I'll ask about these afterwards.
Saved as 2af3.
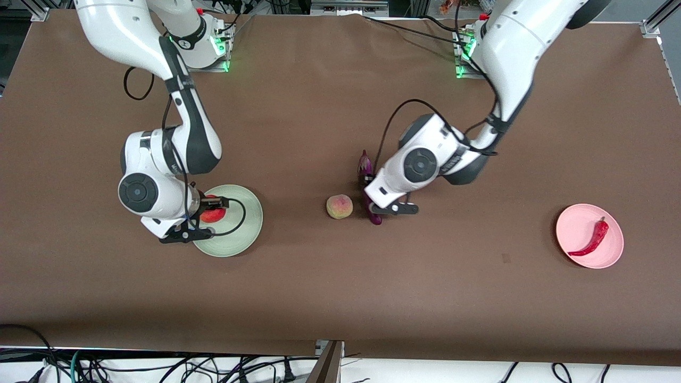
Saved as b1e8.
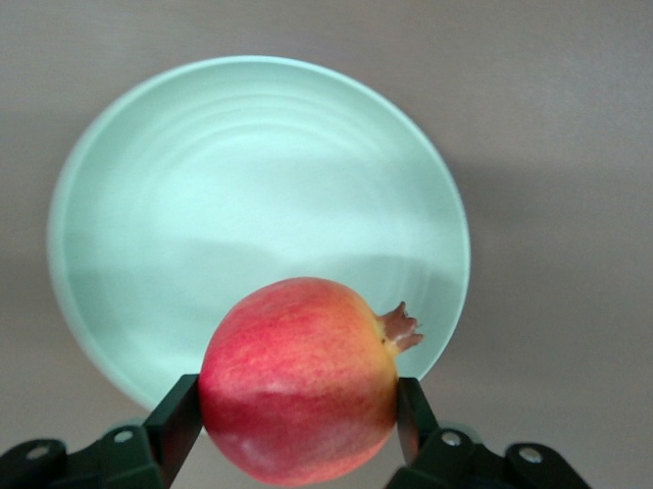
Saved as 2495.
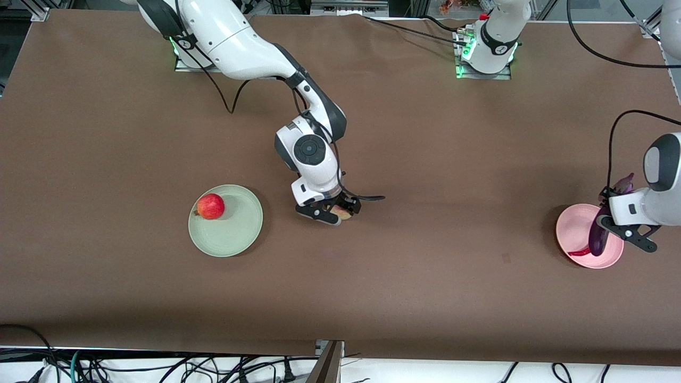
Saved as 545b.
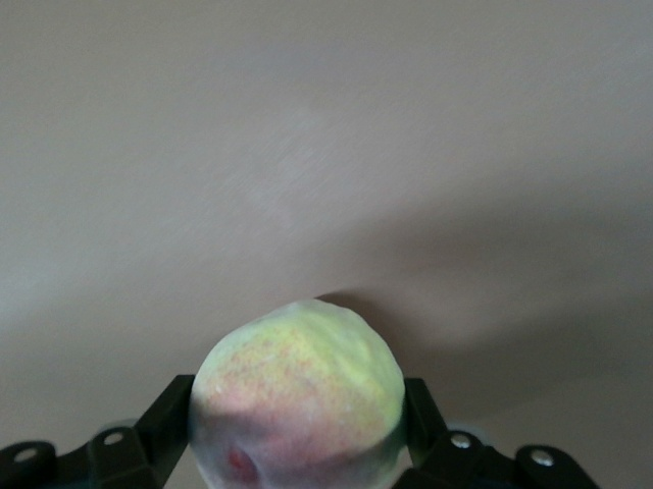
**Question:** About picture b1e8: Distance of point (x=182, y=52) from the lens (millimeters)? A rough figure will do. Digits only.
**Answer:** 206

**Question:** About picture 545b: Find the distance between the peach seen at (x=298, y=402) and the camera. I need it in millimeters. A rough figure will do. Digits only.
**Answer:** 121

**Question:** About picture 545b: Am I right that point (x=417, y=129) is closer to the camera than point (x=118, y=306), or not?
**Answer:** Yes

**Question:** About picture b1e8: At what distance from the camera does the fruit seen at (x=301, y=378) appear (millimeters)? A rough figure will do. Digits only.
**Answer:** 126

